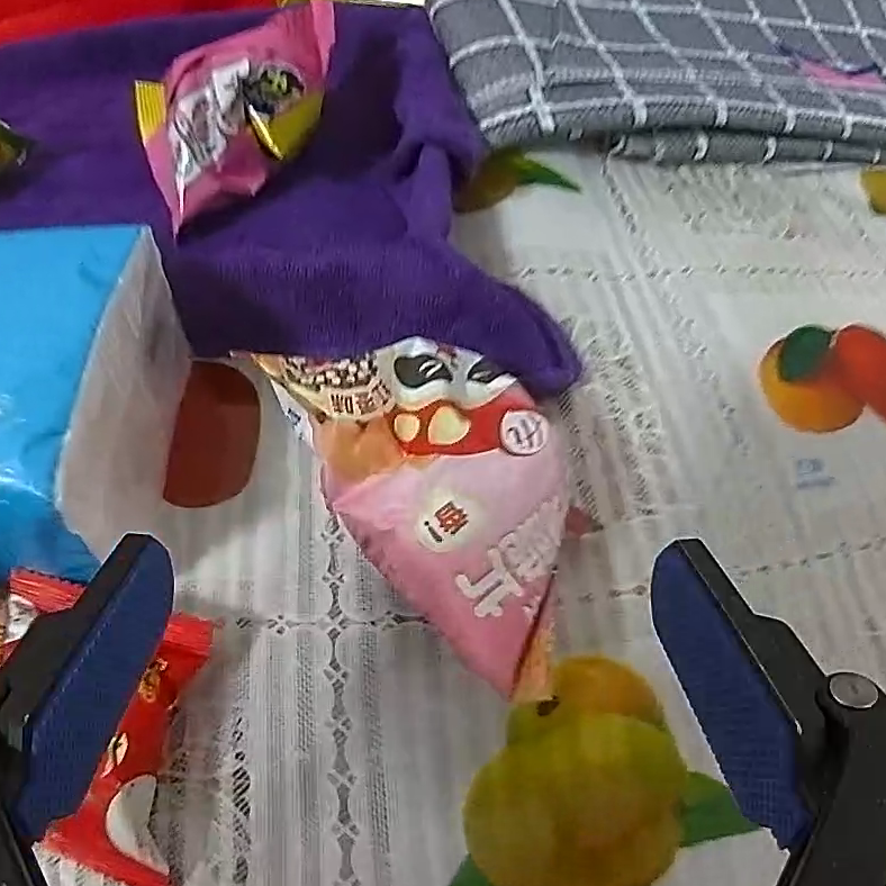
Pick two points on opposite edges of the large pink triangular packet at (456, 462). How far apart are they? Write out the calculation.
Physical size ~ 5.0 cm
Endpoints: (357, 545), (533, 399)
Apparent size = sqrt((533 - 357)**2 + (545 - 399)**2) = 229 px
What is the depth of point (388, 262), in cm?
19.5
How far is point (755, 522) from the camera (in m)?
0.18
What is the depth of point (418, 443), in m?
0.14
